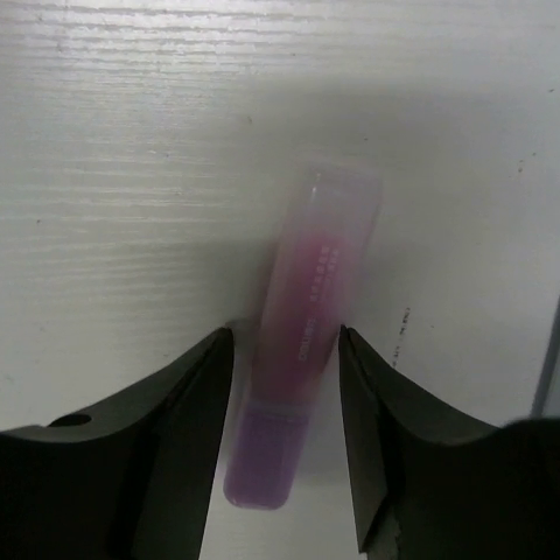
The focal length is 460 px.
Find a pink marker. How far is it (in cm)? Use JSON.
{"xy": [333, 212], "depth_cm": 13.2}
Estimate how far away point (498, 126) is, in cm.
13.2
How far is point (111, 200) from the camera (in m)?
0.130
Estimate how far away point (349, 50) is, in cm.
12.0
